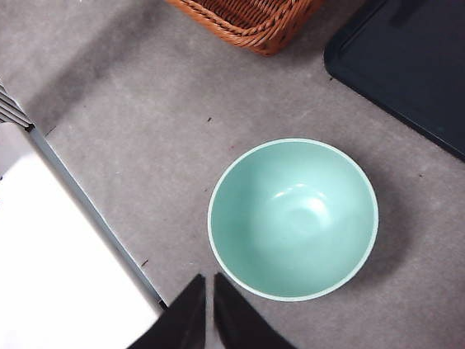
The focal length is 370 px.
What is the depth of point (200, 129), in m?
0.382
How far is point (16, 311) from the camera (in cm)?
39.3
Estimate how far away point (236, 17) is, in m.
0.399
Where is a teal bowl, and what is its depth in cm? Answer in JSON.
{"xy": [293, 214], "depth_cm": 31.9}
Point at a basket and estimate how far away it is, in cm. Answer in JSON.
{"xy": [260, 26], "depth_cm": 31.5}
